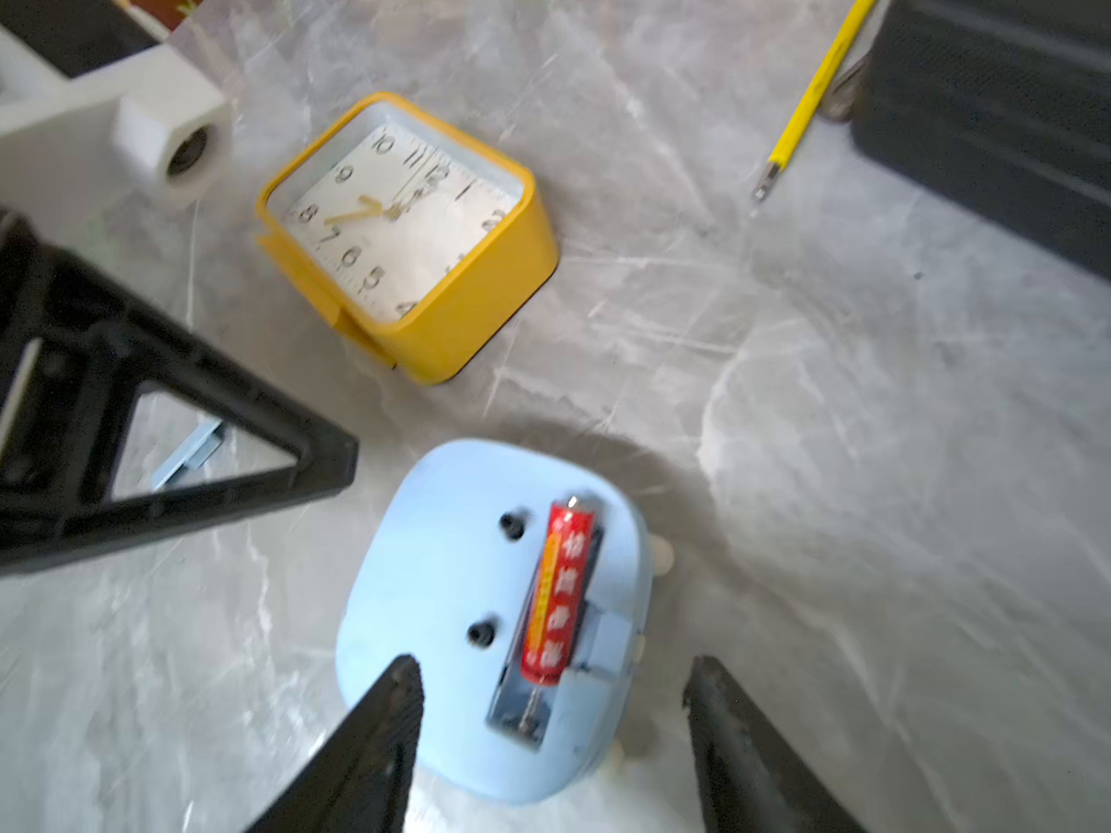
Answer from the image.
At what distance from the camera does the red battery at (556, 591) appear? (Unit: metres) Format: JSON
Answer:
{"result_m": 0.130}
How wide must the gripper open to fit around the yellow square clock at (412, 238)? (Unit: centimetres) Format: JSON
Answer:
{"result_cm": 10.6}
